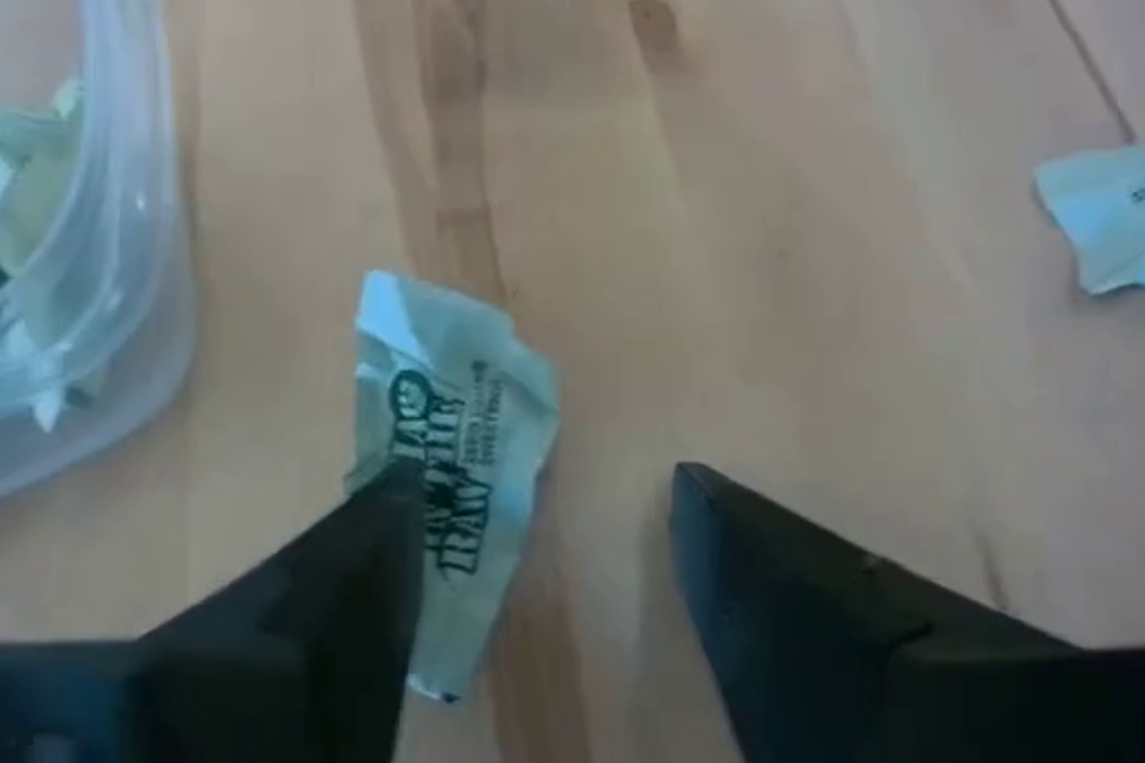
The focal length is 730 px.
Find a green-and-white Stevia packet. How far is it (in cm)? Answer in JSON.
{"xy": [458, 396], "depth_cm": 9.8}
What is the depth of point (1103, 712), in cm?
4.1
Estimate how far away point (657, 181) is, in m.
0.131
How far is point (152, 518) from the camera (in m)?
0.111
